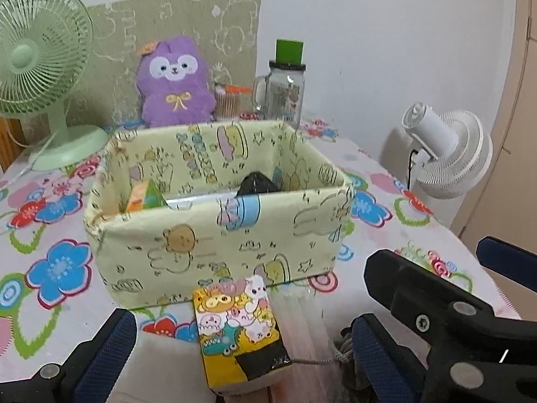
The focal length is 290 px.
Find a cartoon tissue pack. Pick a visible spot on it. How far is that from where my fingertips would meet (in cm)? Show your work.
Where the fingertips would meet: at (241, 307), depth: about 13.1 cm
Cartoon tissue pack: at (239, 334), depth: about 17.0 cm
Ahead = object depth - fingertip depth = 17.0 - 13.1 = 3.9 cm
Right of the fingertips: about -0.1 cm
Down from the fingertips: about 2.8 cm
Total distance = sqrt(ahead^2 + right^2 + down^2) = sqrt(3.9^2 + (-0.1)^2 + 2.8^2) = 4.8 cm
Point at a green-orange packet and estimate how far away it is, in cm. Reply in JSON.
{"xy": [143, 198], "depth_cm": 24.0}
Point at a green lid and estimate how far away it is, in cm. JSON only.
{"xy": [289, 52], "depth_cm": 44.9}
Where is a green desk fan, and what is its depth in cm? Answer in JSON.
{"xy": [29, 65], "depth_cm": 26.4}
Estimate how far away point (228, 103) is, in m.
0.535
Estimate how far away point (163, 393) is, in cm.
15.4
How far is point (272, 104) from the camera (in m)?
0.514
